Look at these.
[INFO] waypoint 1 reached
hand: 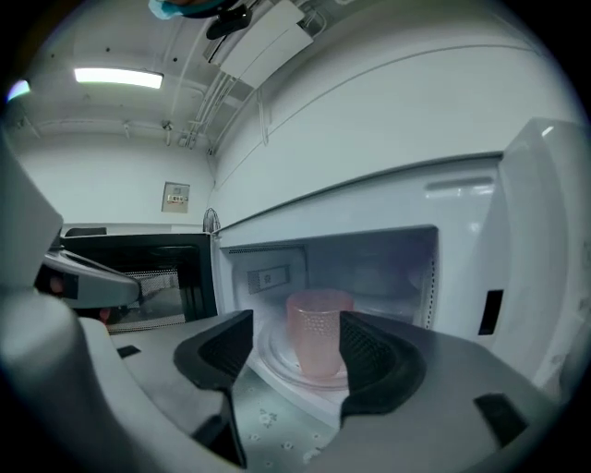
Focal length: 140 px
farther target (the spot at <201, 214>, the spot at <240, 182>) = the spot at <201, 214>
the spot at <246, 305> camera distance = 279 millimeters
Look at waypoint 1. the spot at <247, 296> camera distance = 289 millimeters
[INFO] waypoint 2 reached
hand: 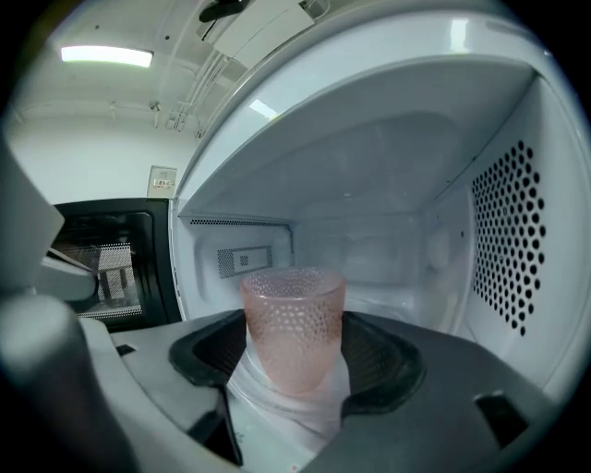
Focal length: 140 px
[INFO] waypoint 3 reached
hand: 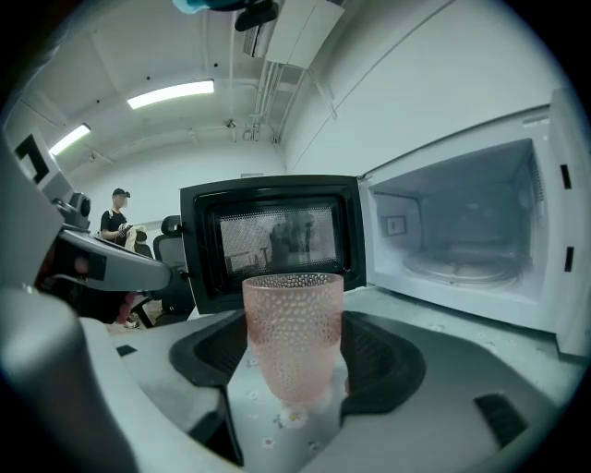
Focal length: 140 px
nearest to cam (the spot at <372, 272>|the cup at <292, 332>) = the cup at <292, 332>
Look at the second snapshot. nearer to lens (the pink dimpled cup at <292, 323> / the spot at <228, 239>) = the pink dimpled cup at <292, 323>
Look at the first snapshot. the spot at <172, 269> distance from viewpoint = 192 millimeters
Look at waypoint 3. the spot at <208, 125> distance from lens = 1871 millimeters
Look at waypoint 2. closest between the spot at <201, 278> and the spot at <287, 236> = the spot at <201, 278>
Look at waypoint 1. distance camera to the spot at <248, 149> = 1507 millimeters
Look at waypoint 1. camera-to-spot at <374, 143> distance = 605 millimeters
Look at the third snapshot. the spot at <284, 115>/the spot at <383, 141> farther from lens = the spot at <284, 115>
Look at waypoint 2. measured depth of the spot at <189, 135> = 1872 millimeters
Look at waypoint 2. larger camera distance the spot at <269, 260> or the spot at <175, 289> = the spot at <269, 260>
